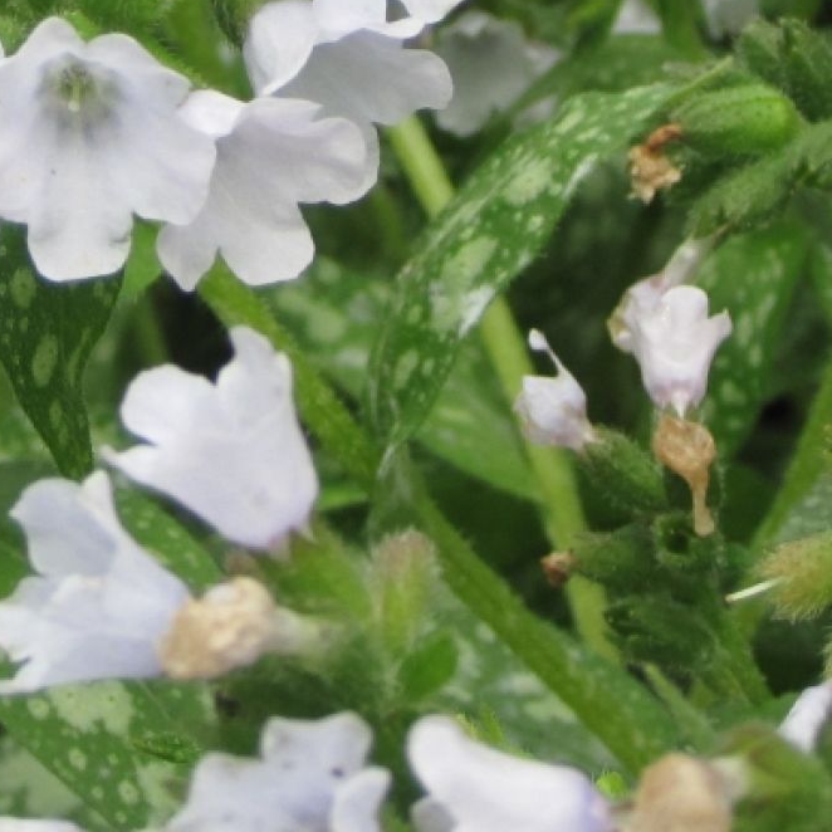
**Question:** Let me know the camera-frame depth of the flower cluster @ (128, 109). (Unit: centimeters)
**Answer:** 19.5 centimeters

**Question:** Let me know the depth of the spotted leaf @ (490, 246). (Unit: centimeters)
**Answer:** 21.8 centimeters

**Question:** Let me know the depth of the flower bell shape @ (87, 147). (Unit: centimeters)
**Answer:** 19.5 centimeters

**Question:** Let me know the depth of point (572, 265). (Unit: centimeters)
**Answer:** 28.9 centimeters

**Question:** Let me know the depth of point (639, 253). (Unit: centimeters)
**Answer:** 29.0 centimeters

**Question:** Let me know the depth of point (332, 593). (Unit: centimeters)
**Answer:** 17.5 centimeters

